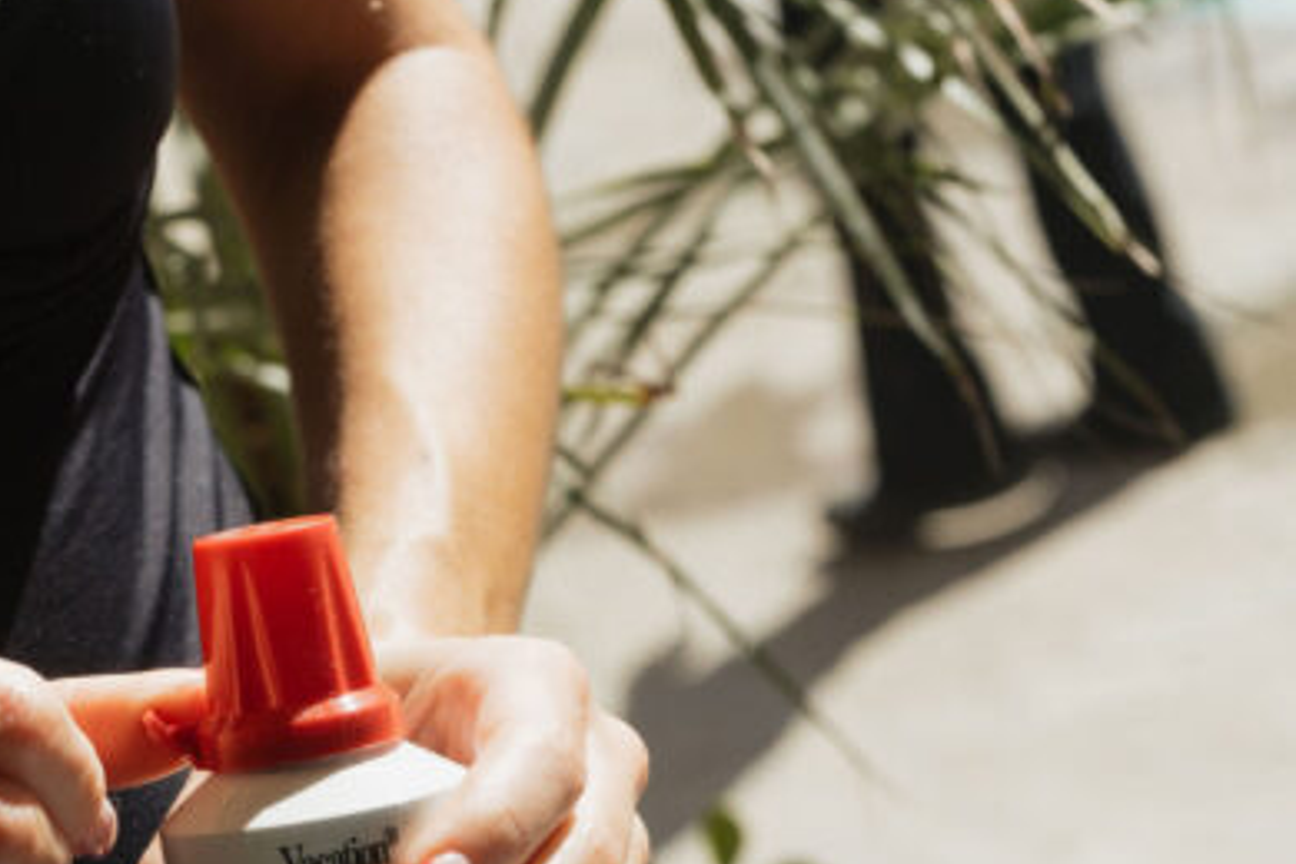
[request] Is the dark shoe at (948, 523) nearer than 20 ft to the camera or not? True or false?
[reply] true
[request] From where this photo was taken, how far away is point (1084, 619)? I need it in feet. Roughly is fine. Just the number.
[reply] 10
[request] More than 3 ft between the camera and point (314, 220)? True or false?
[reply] true
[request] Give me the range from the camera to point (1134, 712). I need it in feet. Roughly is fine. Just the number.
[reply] 10
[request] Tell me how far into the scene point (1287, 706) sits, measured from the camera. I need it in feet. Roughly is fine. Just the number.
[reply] 10
